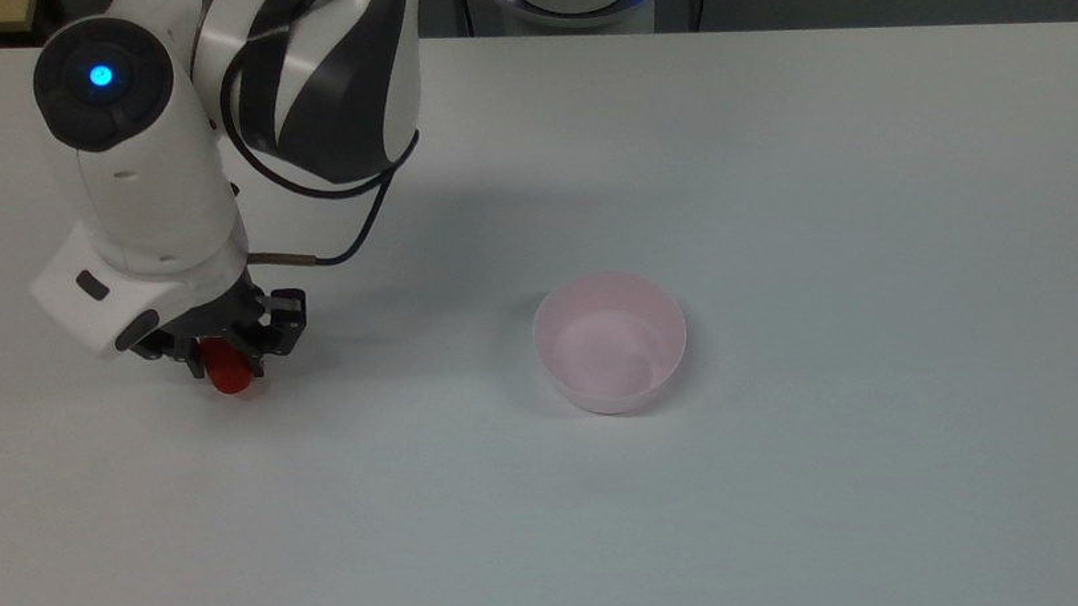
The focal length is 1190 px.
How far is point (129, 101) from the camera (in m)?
0.591
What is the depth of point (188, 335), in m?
0.789
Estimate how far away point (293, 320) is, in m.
0.841
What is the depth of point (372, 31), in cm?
65.7
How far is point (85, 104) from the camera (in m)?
0.588
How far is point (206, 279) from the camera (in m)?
0.721
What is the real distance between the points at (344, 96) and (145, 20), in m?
0.104
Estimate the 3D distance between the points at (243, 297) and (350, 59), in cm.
21.0
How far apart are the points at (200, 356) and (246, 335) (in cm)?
7.4
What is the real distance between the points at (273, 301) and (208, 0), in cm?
23.6
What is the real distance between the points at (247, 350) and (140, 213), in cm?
23.6
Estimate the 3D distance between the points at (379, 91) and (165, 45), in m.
0.112
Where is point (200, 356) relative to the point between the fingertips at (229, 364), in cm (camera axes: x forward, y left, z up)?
-1.1, 1.8, 0.5
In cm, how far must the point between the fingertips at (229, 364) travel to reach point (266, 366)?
3.3
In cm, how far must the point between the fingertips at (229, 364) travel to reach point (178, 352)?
5.9
